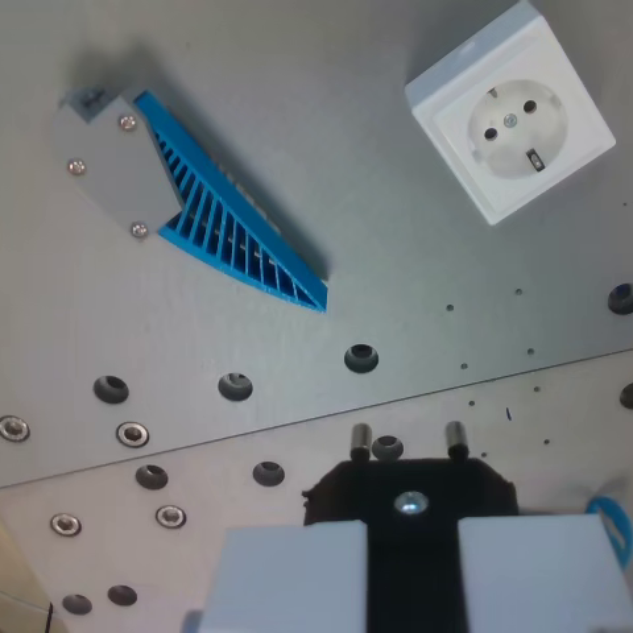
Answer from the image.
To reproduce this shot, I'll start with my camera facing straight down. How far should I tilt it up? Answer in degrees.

27 degrees

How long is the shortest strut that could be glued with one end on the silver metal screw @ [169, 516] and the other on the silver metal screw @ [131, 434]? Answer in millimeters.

43 mm

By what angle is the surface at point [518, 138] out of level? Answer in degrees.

5 degrees

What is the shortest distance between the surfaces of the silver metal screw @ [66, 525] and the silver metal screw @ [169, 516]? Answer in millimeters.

45 mm

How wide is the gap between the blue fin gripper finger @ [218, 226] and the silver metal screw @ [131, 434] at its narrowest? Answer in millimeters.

123 mm

